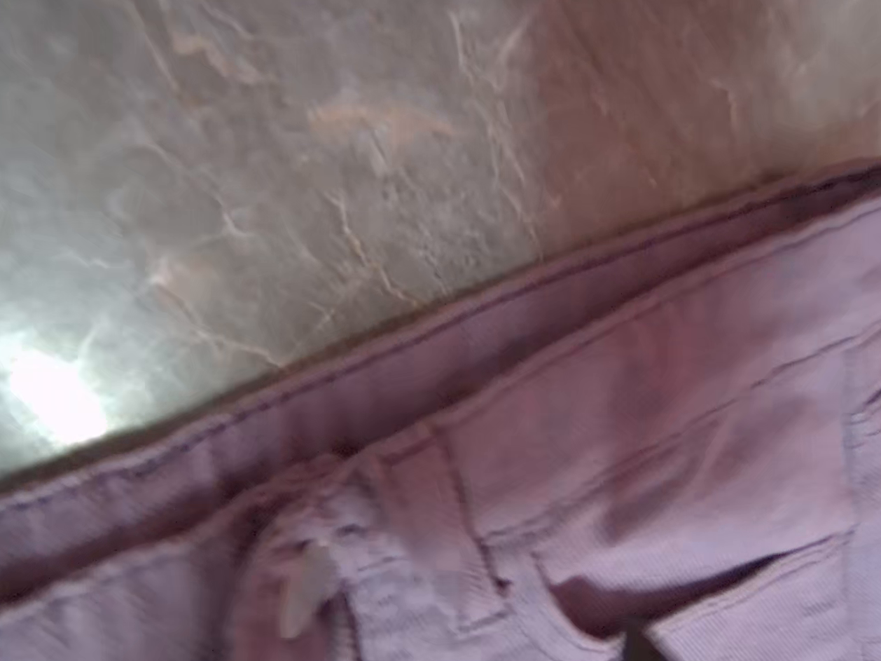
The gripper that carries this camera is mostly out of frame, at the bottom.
fingertips to the trousers @ [610, 453] along approach axis: 27 mm
the trousers @ [610, 453] L/R of the jaws: right
Vertical fingertip aim correction toward the trousers @ [610, 453] (wrist cam): up
